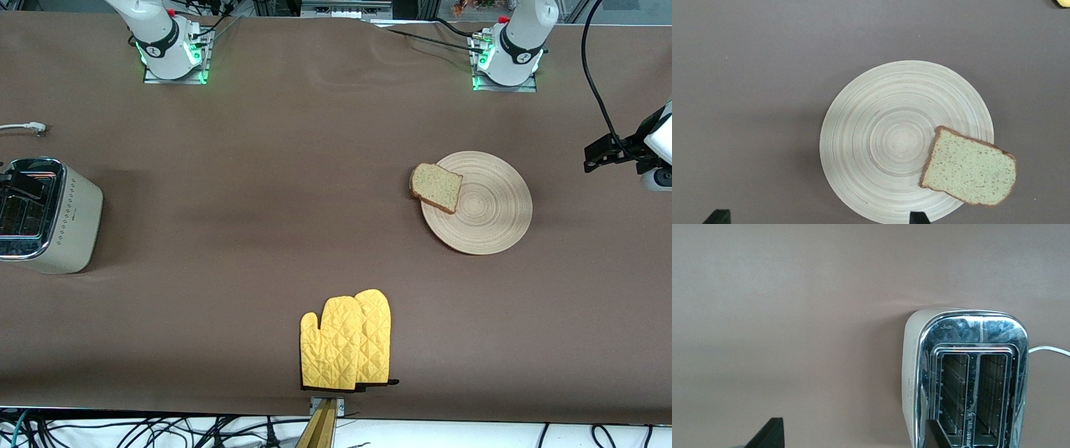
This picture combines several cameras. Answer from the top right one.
To bring the tool in line with the round beige plate at pixel <885, 138>, nudge it right.
Along the gripper's pointing direction, the round beige plate at pixel <885, 138> lies ahead of the fingertips by 37.6cm.
